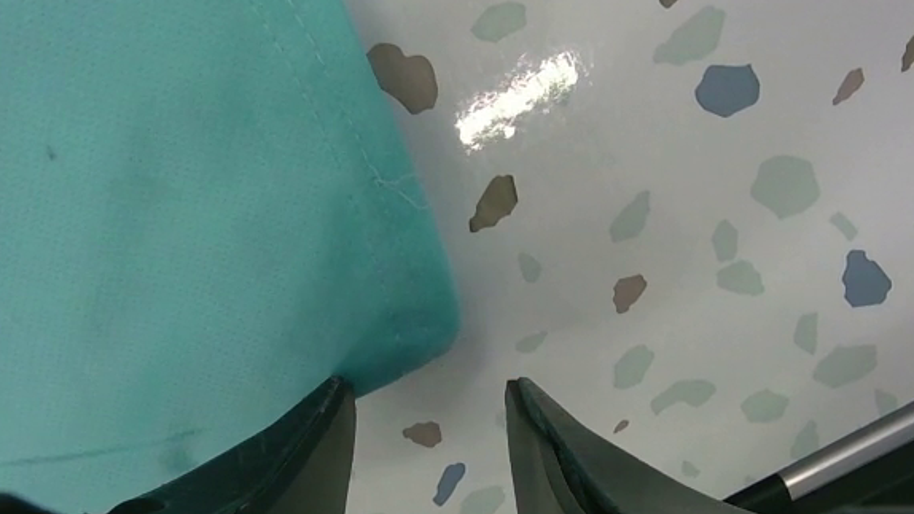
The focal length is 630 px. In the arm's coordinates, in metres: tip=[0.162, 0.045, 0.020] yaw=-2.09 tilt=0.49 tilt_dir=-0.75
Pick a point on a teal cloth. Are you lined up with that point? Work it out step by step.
Teal cloth: at (172, 221)
Where the gripper would land: (422, 364)
Offset right in the picture ~ -0.056 m
Offset up in the picture ~ 0.041 m
Picture right, in the arm's axes = (cos(yaw), sin(yaw)) = (cos(-2.09), sin(-2.09)) = (-0.496, -0.868)
Picture up, in the arm's axes = (-sin(yaw), cos(yaw)) = (0.868, -0.496)
Move = offset right * picture right + offset up * picture up = -0.056 * (-0.496, -0.868) + 0.041 * (0.868, -0.496) = (0.063, 0.028) m
Goal = tip + move = (0.162, 0.045) + (0.063, 0.028) = (0.225, 0.073) m
Distance to move = sqrt(0.063**2 + 0.028**2) = 0.069 m
Lined up (within 0.02 m)? 0.069 >= 0.02, so no
